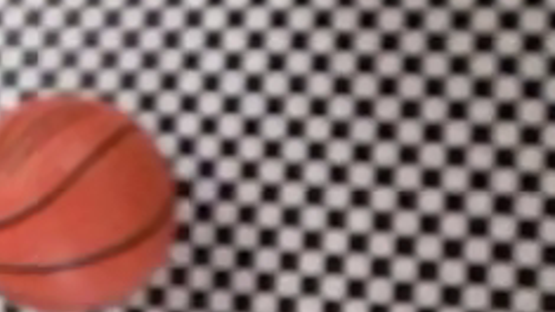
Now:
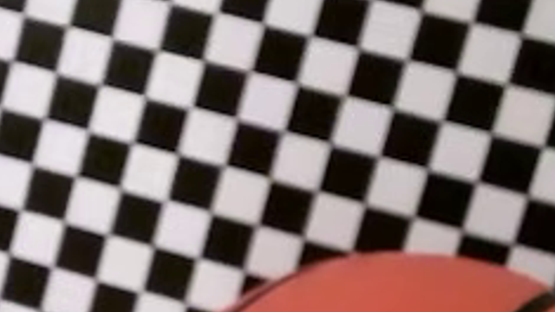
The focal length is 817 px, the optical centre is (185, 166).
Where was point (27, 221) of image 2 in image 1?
out of view
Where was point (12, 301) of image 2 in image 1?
out of view
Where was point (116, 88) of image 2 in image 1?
out of view
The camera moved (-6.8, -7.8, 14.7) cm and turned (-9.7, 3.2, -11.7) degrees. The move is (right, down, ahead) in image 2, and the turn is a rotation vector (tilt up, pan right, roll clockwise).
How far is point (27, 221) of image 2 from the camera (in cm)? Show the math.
In image 1: out of view, so can't triangulate
Depth ~ 11.7 cm
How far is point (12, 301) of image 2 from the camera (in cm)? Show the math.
In image 1: out of view, so can't triangulate
Depth ~ 11.8 cm
